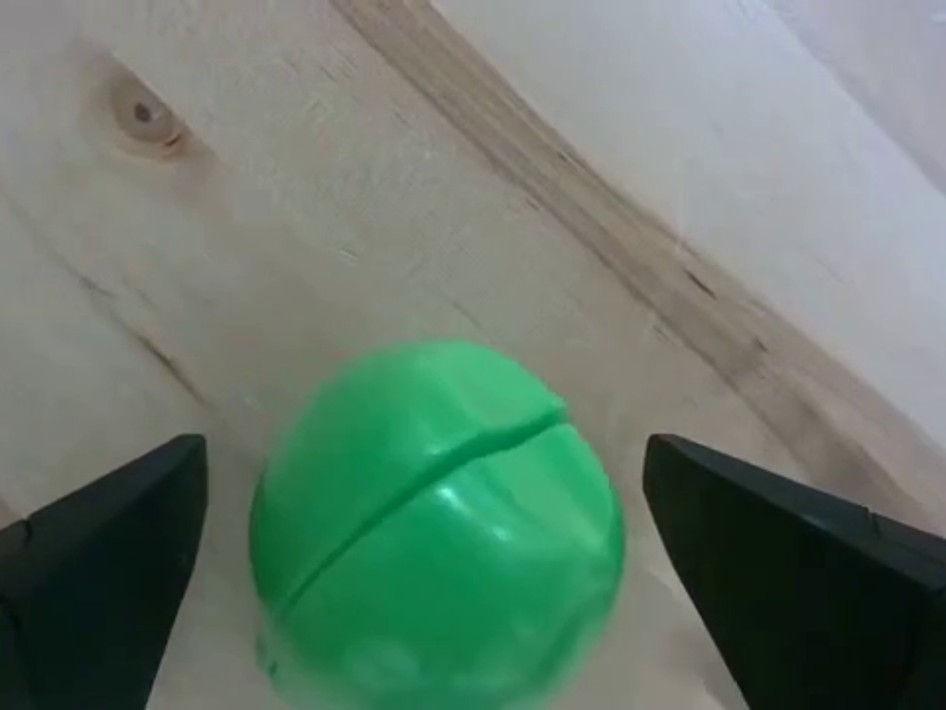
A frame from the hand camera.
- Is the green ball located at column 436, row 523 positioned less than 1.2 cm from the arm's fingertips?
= No
